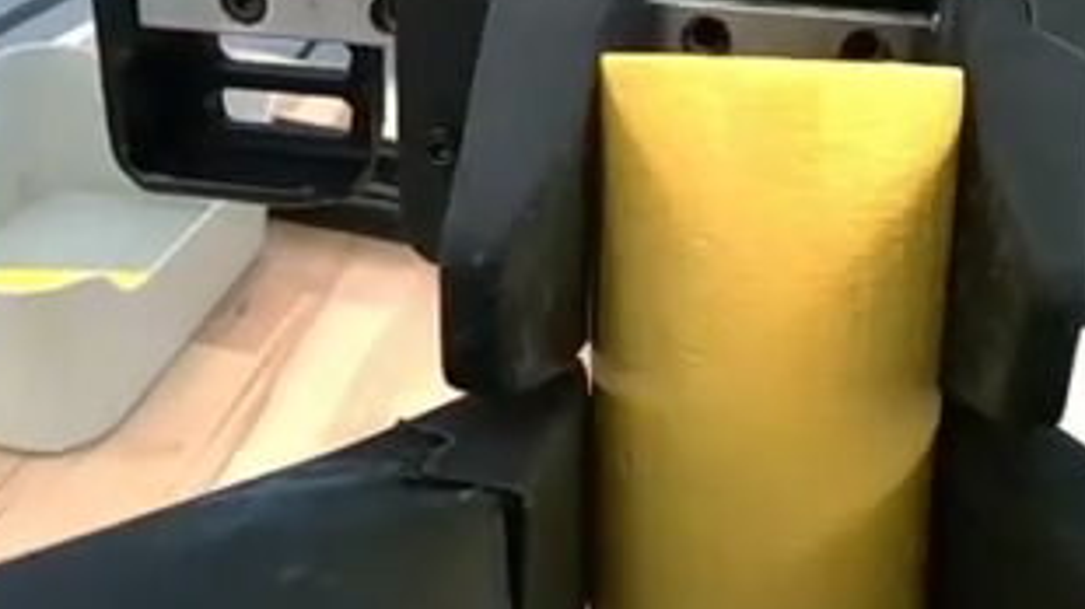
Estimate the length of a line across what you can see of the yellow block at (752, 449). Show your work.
Actual size ~ 2.6 cm
Edges: (597, 446), (929, 454)
Apparent size = sqrt((929 - 597)**2 + (454 - 446)**2) = 332 px
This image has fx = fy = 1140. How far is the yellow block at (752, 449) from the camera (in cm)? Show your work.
Depth = focal length * actual size / apparent size = 1140 * 2.6 / 332 = 8.9 cm
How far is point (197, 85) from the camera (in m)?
0.16
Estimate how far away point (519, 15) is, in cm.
10.2
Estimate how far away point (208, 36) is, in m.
0.16
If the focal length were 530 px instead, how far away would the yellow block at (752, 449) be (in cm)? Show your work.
Depth = focal length * actual size / apparent size = 530 * 2.6 / 332 = 4.2 cm
